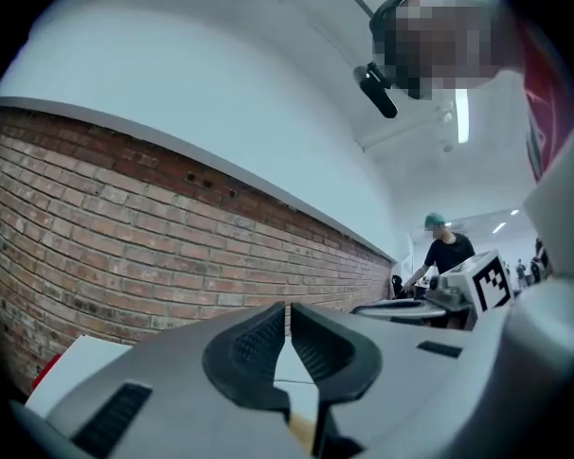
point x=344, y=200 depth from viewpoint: 108.1 centimeters
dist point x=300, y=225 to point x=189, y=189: 64.6 centimeters
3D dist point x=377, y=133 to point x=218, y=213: 218.9 centimeters
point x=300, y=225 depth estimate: 91.2 centimeters
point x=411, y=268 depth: 308.7 centimeters
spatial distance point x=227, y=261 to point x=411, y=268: 450.1 centimeters
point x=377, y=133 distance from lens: 155.4 centimeters
